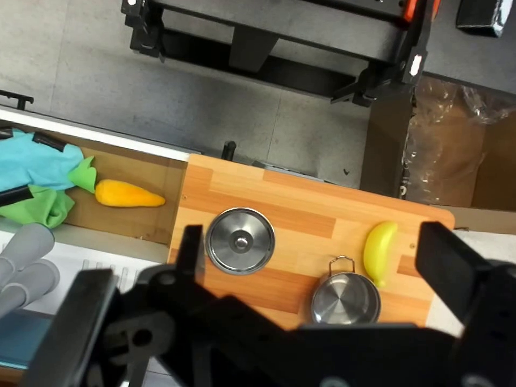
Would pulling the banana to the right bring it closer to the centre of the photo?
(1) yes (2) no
2
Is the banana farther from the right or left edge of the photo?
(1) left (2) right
1
